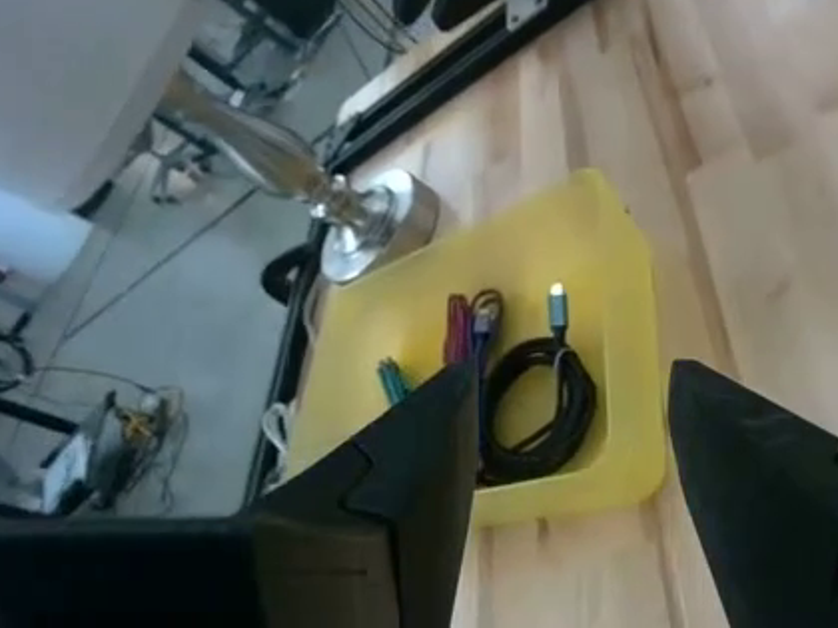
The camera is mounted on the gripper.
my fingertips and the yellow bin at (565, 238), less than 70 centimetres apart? yes
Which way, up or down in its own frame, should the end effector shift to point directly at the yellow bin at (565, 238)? down
